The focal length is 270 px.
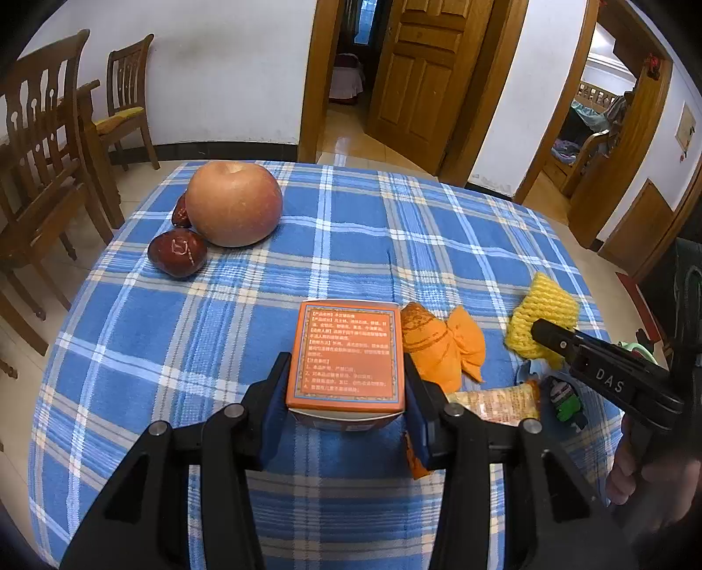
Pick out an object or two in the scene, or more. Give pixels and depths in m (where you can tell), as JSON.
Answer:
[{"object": "large apple", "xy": [235, 204], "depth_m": 0.165}, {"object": "orange printed box", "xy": [345, 355], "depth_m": 0.102}, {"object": "foam net", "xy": [544, 307]}, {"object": "blue plaid tablecloth", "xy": [351, 245], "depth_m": 0.220}, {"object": "pale snack packet", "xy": [500, 401], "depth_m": 0.129}]

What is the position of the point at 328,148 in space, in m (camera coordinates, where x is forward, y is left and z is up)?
(1.685, 0.136, 0.984)

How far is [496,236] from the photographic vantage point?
269 millimetres

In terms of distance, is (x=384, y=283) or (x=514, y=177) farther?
(x=514, y=177)

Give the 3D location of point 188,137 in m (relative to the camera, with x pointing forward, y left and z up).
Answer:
(1.253, 0.984, 0.941)

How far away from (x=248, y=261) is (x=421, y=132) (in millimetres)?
1799

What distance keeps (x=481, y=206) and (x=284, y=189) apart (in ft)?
0.792

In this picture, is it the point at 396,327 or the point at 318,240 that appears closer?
the point at 396,327

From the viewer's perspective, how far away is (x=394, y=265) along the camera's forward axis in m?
0.212

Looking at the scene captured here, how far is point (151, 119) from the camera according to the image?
108.8 cm

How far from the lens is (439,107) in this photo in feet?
4.375

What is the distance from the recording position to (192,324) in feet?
0.505

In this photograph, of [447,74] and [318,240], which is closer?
[318,240]

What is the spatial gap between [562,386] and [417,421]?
6.10 inches

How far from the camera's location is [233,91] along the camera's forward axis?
105.9cm

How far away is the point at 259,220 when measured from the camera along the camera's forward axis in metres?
0.183

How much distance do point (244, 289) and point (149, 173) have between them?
180.2 centimetres

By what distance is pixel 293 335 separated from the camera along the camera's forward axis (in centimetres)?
16.2
